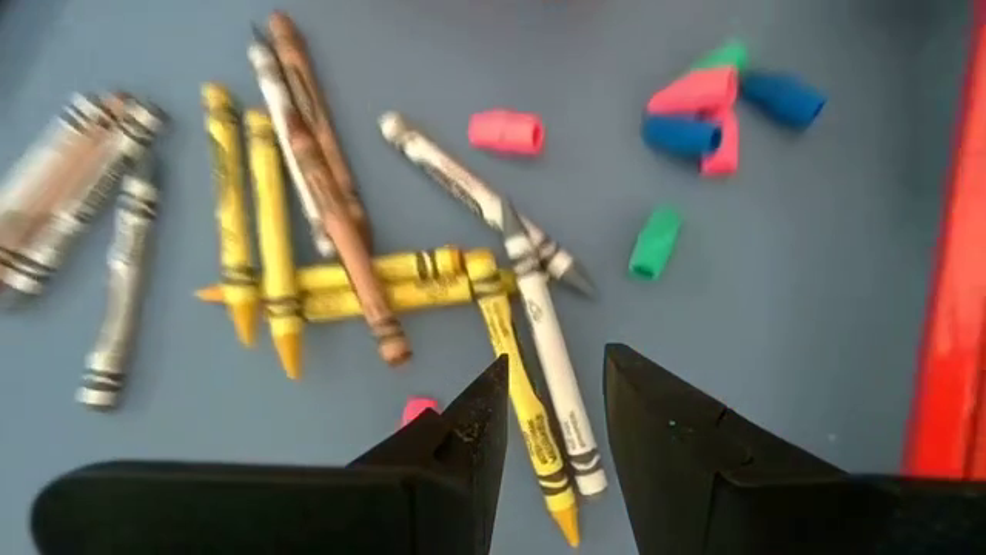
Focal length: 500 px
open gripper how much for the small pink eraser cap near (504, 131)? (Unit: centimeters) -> approximately 1.2cm
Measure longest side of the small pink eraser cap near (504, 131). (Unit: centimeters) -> approximately 2.4cm
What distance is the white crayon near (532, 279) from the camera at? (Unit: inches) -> approximately 5.9in
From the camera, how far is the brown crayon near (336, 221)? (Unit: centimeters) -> approximately 15.3cm
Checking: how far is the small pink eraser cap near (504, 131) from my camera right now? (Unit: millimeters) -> approximately 156mm
